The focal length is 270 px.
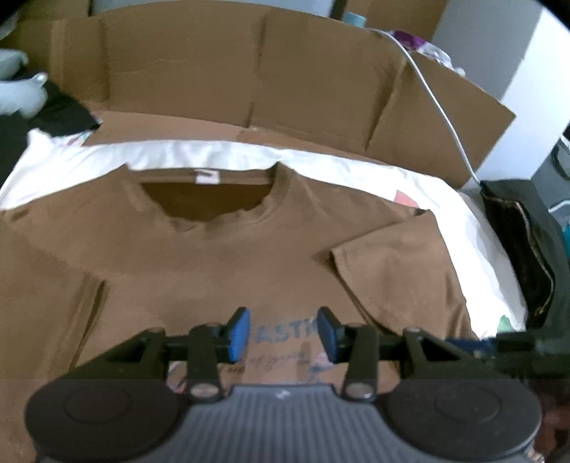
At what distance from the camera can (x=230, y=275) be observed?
222mm

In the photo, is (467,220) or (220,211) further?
(467,220)

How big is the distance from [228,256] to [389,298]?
0.521 feet

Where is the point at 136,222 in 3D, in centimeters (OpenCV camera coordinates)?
(-14.2, -2.6, 22.8)

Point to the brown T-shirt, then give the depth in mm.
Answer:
[221, 256], 230 mm

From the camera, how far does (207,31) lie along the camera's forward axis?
28.7cm

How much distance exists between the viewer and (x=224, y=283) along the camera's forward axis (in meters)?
0.216

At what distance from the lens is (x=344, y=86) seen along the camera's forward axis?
0.342m

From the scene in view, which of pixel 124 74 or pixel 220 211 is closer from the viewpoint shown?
pixel 220 211

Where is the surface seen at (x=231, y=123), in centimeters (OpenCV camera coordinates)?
(-9.0, -21.6, 41.3)

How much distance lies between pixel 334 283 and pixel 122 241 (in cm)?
20.3

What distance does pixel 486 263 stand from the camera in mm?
322

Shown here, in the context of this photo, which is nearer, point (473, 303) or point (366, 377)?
point (366, 377)

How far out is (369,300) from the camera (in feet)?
0.778

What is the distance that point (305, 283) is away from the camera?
0.234 meters

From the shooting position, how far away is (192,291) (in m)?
0.207

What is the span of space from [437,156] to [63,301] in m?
0.566

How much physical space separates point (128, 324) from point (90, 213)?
12.9 centimetres
